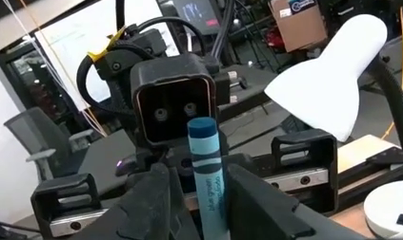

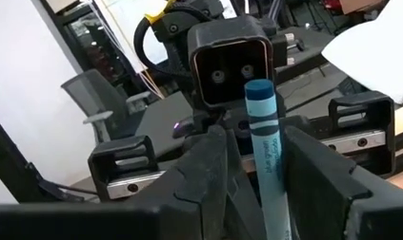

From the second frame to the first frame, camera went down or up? Up.
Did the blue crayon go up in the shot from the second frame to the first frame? No.
